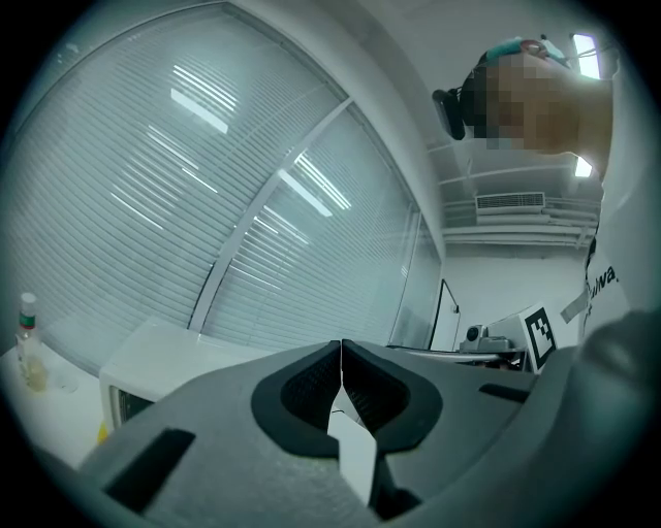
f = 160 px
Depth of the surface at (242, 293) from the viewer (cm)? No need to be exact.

41 cm

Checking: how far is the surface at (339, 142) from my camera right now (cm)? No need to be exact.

63 cm

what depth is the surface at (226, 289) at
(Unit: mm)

377 mm

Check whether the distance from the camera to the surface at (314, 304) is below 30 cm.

no

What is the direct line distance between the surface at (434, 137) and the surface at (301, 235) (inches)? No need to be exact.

89 in

